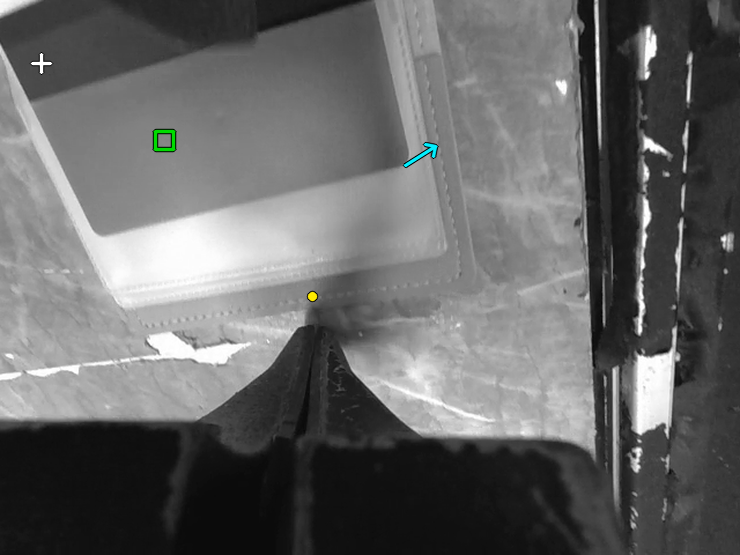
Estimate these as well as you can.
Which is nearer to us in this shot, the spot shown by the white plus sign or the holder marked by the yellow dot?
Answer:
spot shown by the white plus sign
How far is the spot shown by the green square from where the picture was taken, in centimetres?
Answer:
11.5
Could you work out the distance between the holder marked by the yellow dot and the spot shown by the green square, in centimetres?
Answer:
5.6
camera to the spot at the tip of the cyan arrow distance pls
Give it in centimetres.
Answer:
11.8
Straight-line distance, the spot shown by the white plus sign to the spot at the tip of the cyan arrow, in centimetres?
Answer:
9.3
